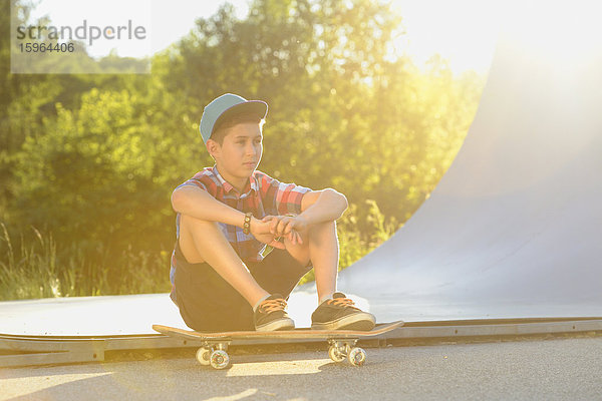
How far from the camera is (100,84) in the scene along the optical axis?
1029 inches

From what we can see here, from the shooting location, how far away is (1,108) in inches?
909

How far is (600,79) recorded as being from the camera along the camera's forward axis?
6930 millimetres

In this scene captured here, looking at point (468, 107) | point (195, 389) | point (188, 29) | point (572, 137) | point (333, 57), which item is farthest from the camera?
point (468, 107)

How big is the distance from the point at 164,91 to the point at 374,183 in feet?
23.4

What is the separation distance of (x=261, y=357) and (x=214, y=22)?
18.4m

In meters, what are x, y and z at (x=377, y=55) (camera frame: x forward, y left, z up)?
(26.77, -2.58, 4.88)

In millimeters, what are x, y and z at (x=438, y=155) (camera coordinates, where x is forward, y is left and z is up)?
(27562, -4780, 1547)

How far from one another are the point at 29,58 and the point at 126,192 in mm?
6439

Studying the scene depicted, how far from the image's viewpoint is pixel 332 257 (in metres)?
3.20

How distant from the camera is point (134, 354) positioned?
3686mm

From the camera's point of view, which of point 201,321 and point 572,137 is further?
point 572,137

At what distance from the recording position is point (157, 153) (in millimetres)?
22094

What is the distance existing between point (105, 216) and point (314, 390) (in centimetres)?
1881

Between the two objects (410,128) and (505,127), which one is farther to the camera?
(410,128)

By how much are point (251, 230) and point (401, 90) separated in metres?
23.9

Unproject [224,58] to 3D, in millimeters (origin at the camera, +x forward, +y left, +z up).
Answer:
(20844, 2011, 3720)

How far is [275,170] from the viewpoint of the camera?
21219mm

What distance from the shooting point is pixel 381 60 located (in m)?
26.8

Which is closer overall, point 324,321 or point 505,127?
point 324,321

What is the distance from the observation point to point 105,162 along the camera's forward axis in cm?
2164

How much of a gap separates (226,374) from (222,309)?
267 mm

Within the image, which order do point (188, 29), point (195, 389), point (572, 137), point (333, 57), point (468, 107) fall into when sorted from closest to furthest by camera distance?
point (195, 389) < point (572, 137) < point (188, 29) < point (333, 57) < point (468, 107)
